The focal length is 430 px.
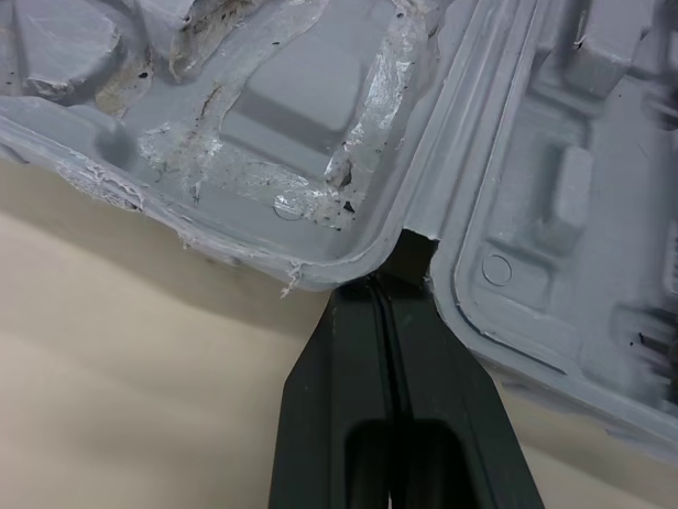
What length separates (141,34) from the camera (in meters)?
0.098

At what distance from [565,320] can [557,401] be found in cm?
1.9

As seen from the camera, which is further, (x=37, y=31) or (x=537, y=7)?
(x=537, y=7)

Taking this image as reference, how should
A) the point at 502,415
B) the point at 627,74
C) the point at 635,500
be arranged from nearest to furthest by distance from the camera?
the point at 502,415 < the point at 635,500 < the point at 627,74

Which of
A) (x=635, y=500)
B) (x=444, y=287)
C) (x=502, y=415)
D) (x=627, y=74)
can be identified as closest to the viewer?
(x=502, y=415)

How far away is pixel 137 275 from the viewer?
108 mm

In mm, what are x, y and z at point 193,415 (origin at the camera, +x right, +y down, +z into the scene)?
(-34, 38, 100)

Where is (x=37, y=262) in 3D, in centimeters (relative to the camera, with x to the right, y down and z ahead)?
(-7.5, 0.2, 10.6)

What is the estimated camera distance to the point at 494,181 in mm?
96

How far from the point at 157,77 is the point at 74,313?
0.198ft

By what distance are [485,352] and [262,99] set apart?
0.075 metres

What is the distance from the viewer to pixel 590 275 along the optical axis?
10.5 centimetres

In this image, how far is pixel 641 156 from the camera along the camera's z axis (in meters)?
0.126

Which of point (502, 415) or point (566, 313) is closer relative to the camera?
point (502, 415)

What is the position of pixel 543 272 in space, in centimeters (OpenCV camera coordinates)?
(4.8, 0.4, 10.1)

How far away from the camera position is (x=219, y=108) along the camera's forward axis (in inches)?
4.03

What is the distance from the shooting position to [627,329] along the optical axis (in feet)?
0.336

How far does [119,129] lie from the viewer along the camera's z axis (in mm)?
83

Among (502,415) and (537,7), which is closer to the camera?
(502,415)

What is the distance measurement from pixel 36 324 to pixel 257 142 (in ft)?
0.224

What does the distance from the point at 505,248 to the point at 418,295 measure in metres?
0.034

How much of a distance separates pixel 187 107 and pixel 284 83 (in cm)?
2.4

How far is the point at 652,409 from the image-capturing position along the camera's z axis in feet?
0.296
